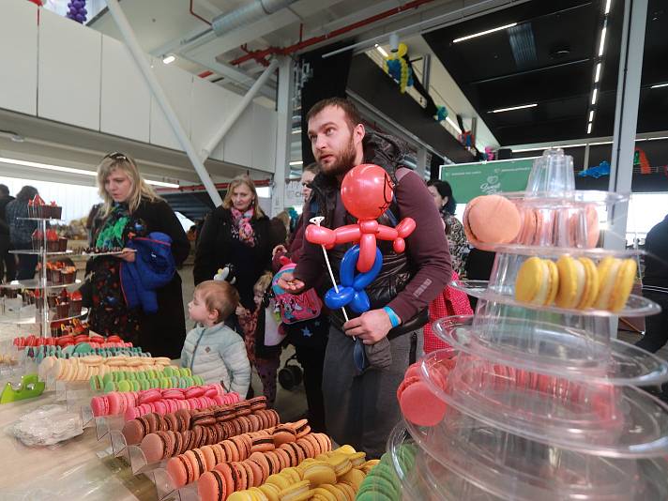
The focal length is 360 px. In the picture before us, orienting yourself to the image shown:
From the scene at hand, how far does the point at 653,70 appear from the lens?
4933 mm

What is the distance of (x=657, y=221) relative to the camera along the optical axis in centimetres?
264

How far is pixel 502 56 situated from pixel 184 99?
4.43 metres

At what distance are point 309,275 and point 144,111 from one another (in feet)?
12.8

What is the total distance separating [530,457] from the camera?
51 cm

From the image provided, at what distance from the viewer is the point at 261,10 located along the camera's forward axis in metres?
3.70

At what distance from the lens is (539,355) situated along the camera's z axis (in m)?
0.51

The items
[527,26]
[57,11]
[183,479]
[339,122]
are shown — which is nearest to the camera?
[183,479]

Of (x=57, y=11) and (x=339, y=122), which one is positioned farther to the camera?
(x=57, y=11)

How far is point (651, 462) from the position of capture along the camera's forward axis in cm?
50

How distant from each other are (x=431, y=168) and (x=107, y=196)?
7.84 meters

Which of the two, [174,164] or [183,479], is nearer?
[183,479]

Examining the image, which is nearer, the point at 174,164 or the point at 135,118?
the point at 135,118

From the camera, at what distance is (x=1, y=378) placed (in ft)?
3.88

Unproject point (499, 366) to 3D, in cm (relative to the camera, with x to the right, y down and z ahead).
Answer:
(25, 18, 56)

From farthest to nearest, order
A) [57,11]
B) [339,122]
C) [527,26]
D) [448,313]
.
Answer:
[527,26], [57,11], [448,313], [339,122]

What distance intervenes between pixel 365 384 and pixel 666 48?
594 cm

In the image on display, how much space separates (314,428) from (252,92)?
14.9ft

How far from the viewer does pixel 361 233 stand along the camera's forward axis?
3.06ft

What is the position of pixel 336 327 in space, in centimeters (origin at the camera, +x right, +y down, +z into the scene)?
(1, 25, 119)

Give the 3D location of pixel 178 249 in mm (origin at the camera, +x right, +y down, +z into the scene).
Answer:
(-905, -8, 2096)

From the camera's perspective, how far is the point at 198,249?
230 centimetres

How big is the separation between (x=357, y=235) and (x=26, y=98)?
380cm
